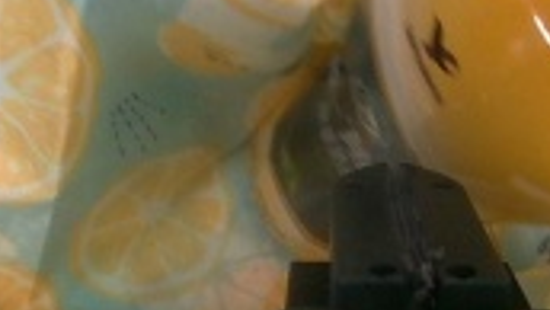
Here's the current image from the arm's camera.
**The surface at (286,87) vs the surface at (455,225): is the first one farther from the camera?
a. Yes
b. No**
a. Yes

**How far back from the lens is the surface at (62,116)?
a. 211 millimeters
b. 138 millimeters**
b. 138 millimeters

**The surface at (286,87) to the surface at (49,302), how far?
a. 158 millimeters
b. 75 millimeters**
b. 75 millimeters

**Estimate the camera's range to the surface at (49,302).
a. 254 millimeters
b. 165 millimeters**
b. 165 millimeters

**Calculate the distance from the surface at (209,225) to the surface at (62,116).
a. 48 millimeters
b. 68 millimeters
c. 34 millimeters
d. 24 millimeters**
b. 68 millimeters

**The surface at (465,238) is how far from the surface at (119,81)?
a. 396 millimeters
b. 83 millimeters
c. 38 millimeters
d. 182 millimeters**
b. 83 millimeters

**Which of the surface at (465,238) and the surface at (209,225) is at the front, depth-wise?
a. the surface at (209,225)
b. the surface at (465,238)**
b. the surface at (465,238)

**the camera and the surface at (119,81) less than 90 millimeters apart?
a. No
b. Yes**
a. No

